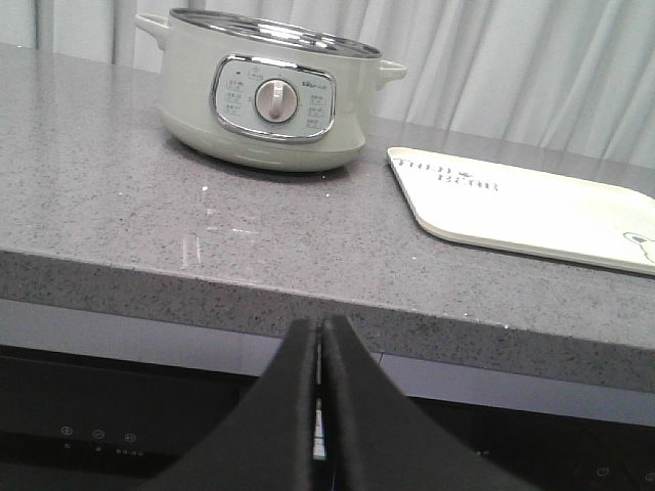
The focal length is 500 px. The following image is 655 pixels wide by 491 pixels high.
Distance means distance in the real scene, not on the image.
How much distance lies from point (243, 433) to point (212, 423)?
14.48 inches

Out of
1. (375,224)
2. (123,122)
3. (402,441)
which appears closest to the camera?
(402,441)

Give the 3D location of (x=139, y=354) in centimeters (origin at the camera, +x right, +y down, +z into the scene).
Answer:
(-12.9, 9.6, 37.4)

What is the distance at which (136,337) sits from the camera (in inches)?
14.38

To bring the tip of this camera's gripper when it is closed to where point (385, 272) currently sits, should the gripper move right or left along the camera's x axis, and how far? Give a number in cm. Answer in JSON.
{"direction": "right", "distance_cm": 5.4}

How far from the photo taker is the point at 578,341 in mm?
367

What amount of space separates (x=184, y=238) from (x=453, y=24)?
0.689 m

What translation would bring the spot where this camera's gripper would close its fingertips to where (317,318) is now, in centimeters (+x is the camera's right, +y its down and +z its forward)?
(0.1, 3.7, 23.6)

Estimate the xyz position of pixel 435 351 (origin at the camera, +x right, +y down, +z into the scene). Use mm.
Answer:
(87, 93, 370)

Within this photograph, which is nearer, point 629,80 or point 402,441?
point 402,441

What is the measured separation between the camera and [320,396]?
112mm

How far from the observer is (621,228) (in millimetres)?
591

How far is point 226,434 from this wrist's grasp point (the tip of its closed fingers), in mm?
51

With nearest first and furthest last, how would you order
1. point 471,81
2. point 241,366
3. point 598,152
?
point 241,366
point 471,81
point 598,152

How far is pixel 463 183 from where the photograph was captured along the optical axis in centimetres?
63.6

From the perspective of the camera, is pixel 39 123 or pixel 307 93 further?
pixel 39 123

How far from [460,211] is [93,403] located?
1.271ft

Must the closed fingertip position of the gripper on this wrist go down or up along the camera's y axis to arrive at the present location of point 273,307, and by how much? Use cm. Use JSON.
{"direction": "down", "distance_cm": 2.8}

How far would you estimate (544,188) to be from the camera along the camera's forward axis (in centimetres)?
68.4

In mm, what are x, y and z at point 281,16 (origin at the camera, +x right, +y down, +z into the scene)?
(-58, -360, 883)

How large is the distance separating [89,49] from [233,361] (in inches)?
29.08

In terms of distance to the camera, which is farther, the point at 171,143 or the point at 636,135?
the point at 636,135

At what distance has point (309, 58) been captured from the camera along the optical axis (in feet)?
1.568

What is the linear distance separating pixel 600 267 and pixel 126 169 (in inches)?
18.18

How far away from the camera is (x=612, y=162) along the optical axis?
987 mm

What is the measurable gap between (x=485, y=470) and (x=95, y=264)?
319mm

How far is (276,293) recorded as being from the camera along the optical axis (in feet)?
1.135
